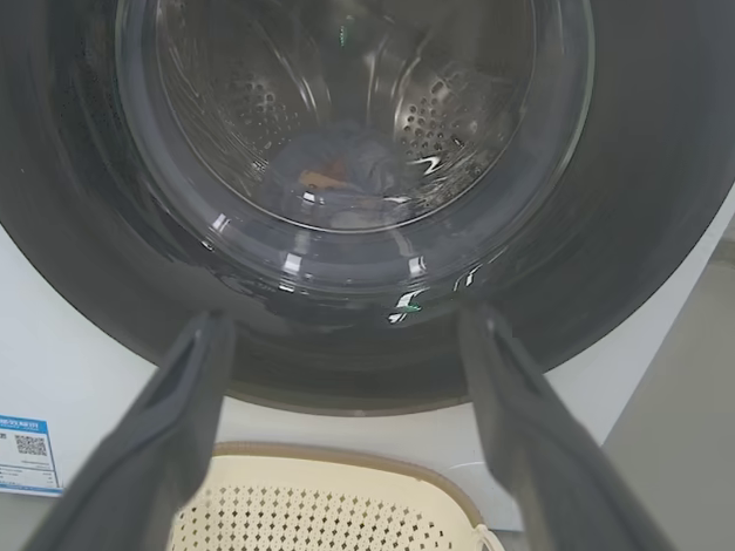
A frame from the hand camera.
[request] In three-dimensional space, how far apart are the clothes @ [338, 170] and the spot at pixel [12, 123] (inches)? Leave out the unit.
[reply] 7.9
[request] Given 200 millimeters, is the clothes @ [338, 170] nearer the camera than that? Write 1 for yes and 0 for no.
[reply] 0
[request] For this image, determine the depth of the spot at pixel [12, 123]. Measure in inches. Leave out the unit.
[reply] 12.2
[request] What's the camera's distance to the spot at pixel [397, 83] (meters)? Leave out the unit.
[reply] 0.362
